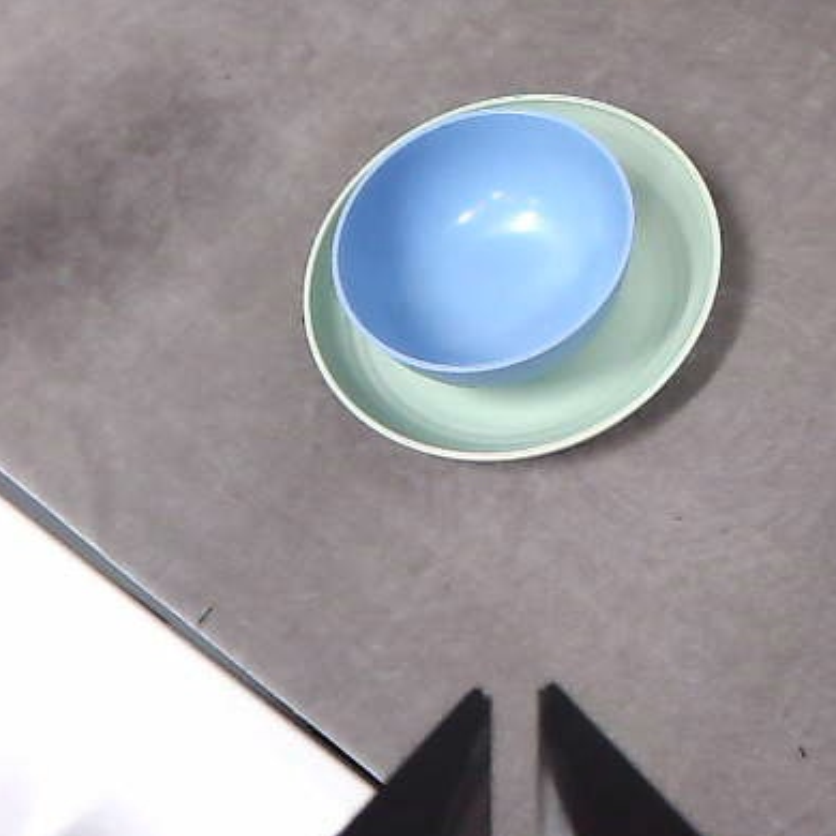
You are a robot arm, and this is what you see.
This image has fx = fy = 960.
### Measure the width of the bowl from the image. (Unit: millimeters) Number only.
133

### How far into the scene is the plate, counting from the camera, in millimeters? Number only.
449

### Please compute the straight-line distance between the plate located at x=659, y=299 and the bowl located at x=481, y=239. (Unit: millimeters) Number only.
93

